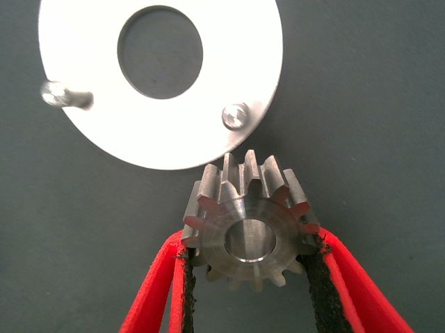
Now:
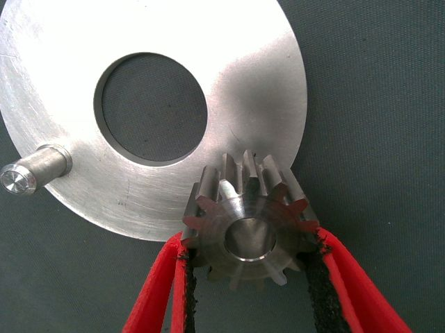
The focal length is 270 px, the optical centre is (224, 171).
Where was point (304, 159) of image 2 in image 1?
[282, 101]
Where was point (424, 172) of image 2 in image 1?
[380, 116]
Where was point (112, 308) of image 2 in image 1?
[115, 242]
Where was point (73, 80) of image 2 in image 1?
[101, 27]
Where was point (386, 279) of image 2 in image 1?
[355, 217]
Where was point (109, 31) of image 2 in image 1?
out of view
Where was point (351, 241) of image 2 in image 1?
[323, 178]
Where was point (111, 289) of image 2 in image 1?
[115, 222]
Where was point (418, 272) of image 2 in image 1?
[381, 211]
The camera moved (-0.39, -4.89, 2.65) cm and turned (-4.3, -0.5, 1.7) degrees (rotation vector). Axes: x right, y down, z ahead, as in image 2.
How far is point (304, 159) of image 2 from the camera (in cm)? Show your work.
Same point in image 1: (282, 101)
Lens distortion: small
Without the rotation = (282, 101) rotated by (4.3, 0.5, -1.7) degrees = (283, 77)
Parallax in y = 77 - 159 = -82 px
Pixels from centre = 77 - 171 = -94 px
Depth = (focal length * move down - pixels from centre * move ahead) / parallax = (270 * (-4.89) - (-94) * 2.65) / (-82) = (-1320.3 - (-249.1)) / (-82) = -1071.2 / (-82) = 13.1 cm
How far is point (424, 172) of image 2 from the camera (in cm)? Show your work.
Same point in image 1: (380, 116)
Lens distortion: small
Without the rotation = (380, 116) rotated by (4.3, 0.5, -1.7) degrees = (384, 89)
Parallax in y = 89 - 172 = -83 px
Pixels from centre = 89 - 171 = -82 px
Depth = (focal length * move down - pixels from centre * move ahead) / parallax = (270 * (-4.89) - (-82) * 2.65) / (-83) = (-1320.3 - (-217.3)) / (-83) = -1103 / (-83) = 13.3 cm
